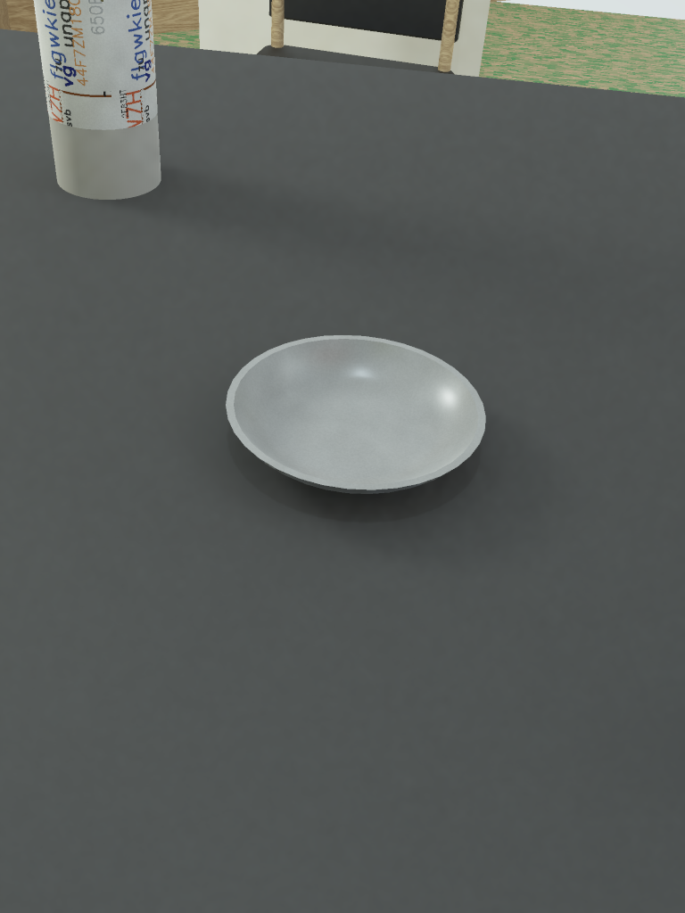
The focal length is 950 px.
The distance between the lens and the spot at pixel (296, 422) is 38.1 cm.
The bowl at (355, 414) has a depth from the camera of 38.8 cm.
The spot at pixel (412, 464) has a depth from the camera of 36.5 cm.
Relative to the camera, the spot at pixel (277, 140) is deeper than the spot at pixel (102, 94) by 12.3 cm.
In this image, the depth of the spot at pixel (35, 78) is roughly 68.6 cm.
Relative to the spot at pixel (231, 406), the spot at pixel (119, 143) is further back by 15.7 cm.
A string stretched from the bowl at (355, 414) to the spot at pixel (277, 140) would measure 30.7 cm.
